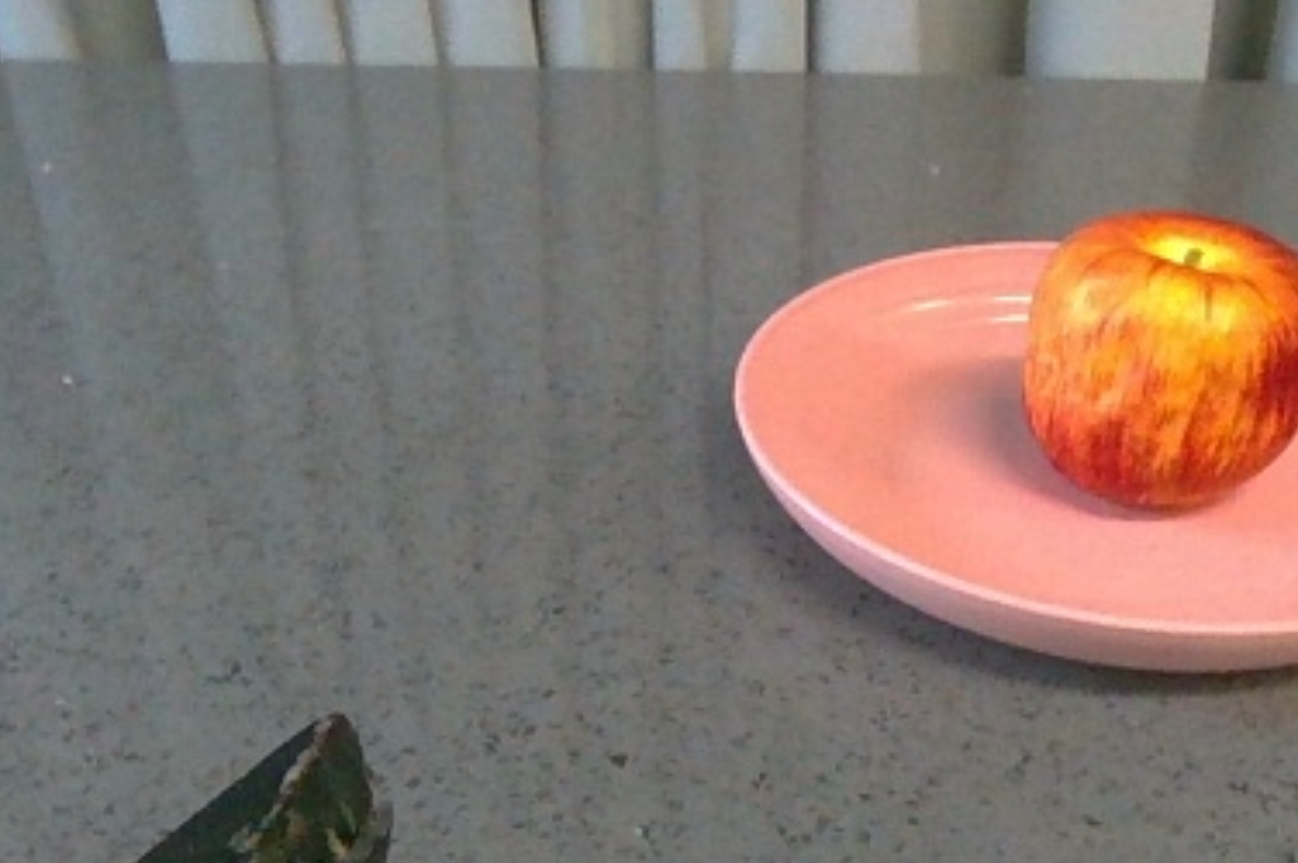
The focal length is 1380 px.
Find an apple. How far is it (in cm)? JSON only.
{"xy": [1171, 340], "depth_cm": 30.0}
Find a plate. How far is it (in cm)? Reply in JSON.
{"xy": [882, 388], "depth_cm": 38.5}
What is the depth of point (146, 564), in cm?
32.2
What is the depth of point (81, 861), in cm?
24.3
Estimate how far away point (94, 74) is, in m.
0.682
